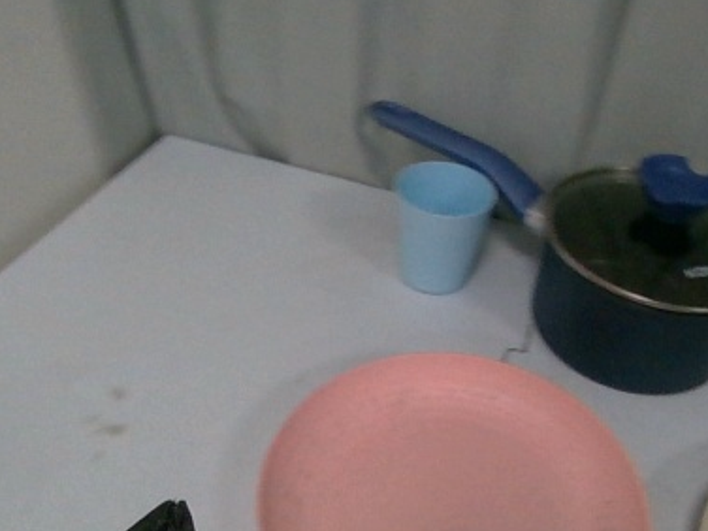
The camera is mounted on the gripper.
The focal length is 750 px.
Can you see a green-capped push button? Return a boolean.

False

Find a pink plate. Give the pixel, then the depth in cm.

x=450, y=514, 43.5 centimetres

